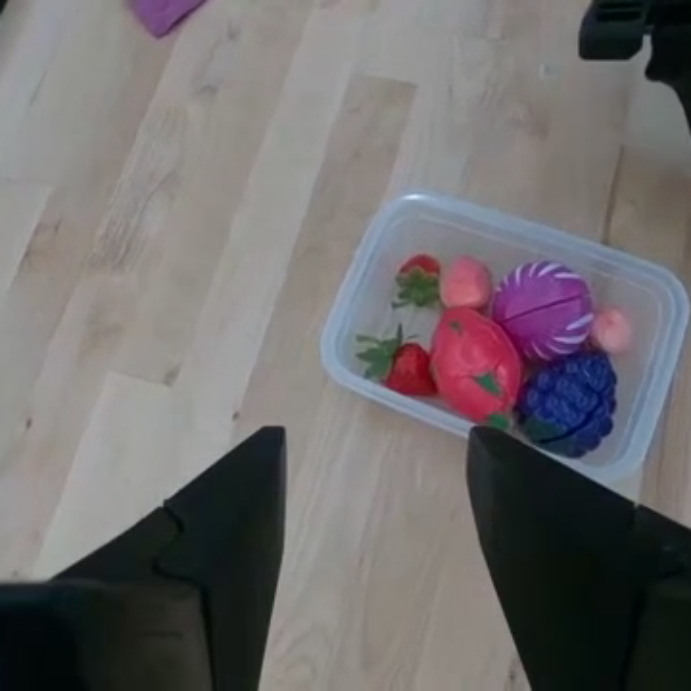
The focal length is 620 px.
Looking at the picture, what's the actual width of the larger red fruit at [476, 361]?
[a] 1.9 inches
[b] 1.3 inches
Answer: [a] 1.9 inches
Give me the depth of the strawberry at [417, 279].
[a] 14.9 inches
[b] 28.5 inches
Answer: [a] 14.9 inches
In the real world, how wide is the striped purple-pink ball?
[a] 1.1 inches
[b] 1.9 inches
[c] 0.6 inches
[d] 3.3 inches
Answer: [b] 1.9 inches
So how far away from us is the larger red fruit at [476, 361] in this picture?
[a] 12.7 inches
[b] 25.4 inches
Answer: [a] 12.7 inches
